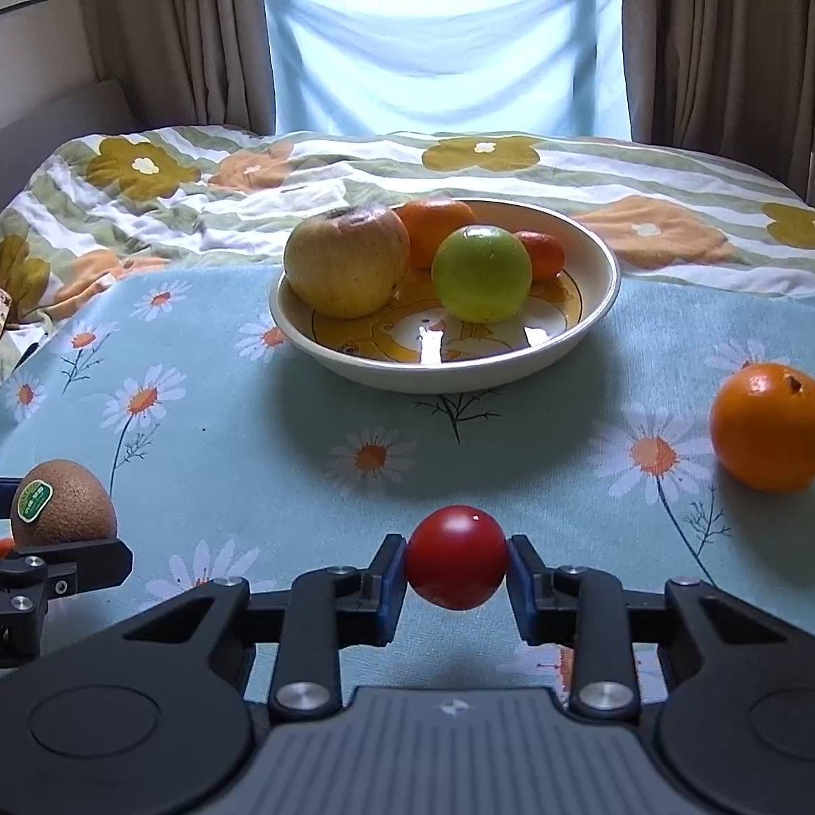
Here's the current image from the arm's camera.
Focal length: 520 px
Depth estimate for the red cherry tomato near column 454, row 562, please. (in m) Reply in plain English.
It's 0.138 meters away.
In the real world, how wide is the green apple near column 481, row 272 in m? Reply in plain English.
It measures about 0.053 meters.
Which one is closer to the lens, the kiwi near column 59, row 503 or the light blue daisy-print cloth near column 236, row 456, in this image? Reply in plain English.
The kiwi sits closer.
